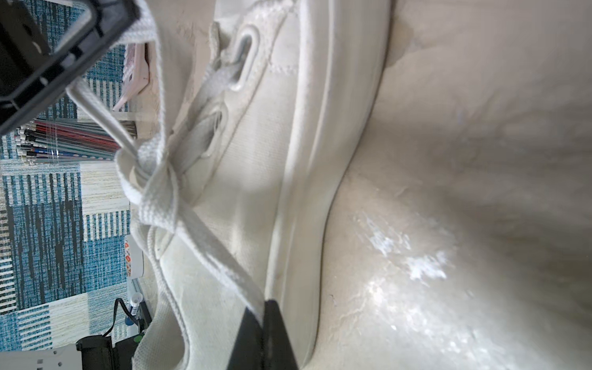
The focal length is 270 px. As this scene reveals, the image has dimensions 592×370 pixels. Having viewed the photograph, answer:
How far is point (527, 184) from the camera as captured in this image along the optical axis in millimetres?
92

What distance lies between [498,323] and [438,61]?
3.42 inches

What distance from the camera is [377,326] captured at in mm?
137

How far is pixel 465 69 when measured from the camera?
98 mm

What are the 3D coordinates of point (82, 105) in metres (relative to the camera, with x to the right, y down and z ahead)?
(-0.099, -0.034, 0.110)

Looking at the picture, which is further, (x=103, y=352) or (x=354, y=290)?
(x=103, y=352)

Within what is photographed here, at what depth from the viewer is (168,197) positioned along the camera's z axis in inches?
3.83

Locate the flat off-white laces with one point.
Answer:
(204, 246)

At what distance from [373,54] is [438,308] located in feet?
0.32

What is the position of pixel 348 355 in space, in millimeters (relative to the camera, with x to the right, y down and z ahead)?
(26, 84, 152)

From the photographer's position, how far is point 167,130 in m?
0.10

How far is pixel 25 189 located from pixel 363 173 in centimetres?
77.5

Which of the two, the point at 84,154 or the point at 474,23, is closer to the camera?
the point at 474,23

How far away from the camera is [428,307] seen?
0.389 feet

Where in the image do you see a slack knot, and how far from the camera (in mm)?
(153, 173), 99 mm

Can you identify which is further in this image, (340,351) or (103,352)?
(103,352)

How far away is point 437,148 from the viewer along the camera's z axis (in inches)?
4.26

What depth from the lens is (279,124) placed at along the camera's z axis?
100 millimetres

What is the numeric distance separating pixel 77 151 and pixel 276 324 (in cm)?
55.8
